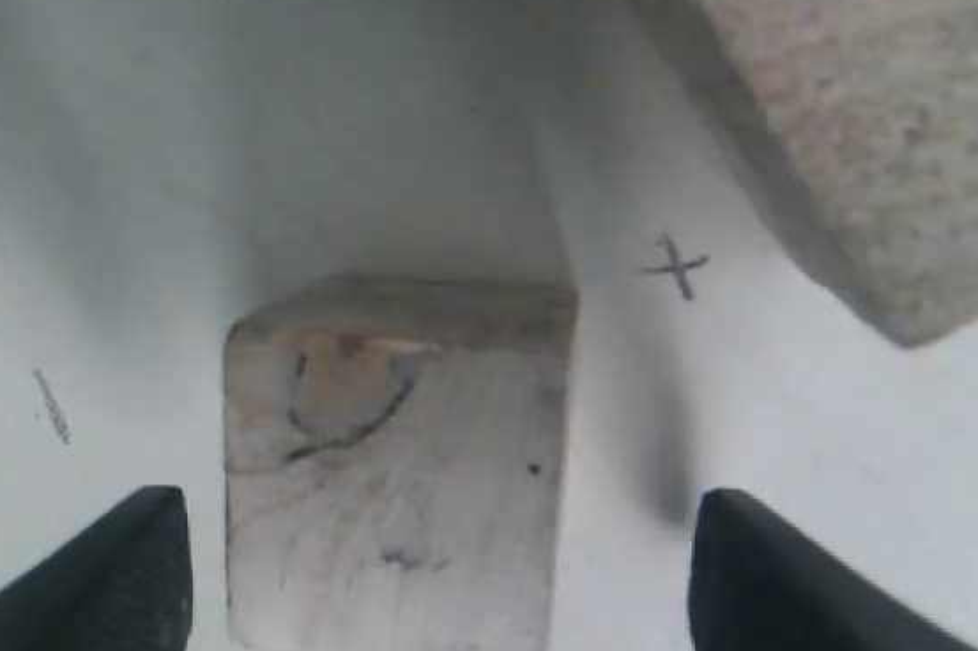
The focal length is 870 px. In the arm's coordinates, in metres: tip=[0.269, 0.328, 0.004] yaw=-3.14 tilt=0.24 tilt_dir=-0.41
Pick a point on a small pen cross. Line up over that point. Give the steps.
Small pen cross: at (678, 268)
Going straight down, the gripper lands at: (435, 541)
Offset right in the picture: about 0.030 m
Offset up in the picture: about 0.037 m
Picture right, in the arm's axes = (cos(yaw), sin(yaw)) = (cos(-3.14), sin(-3.14)) = (-1.000, -0.002)
Picture up, in the arm's axes = (-sin(yaw), cos(yaw)) = (0.002, -1.000)
Move = offset right * picture right + offset up * picture up = 0.030 * (-1.000, -0.002) + 0.037 * (0.002, -1.000) = (-0.030, -0.037) m
New position = tip + move = (0.269, 0.328) + (-0.030, -0.037) = (0.239, 0.291) m
Length of the move = sqrt((-0.030)^2 + (-0.037)^2) = 0.048 m
Lined up already (within 0.02 m)? 0.048 >= 0.02, so no
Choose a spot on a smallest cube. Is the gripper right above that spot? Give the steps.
Smallest cube: at (395, 487)
Going straight down, the gripper lands at: (435, 541)
Offset right in the picture: about -0.001 m
Offset up in the picture: about 0.017 m
Picture right, in the arm's axes = (cos(yaw), sin(yaw)) = (cos(-3.14), sin(-3.14)) = (-1.000, -0.002)
Picture up, in the arm's axes = (-sin(yaw), cos(yaw)) = (0.002, -1.000)
Move = offset right * picture right + offset up * picture up = -0.001 * (-1.000, -0.002) + 0.017 * (0.002, -1.000) = (0.001, -0.017) m
New position = tip + move = (0.269, 0.328) + (0.001, -0.017) = (0.270, 0.311) m
Length of the move = sqrt(0.001^2 + (-0.017)^2) = 0.017 m
Lined up (within 0.02 m)? 0.017 < 0.02, so yes
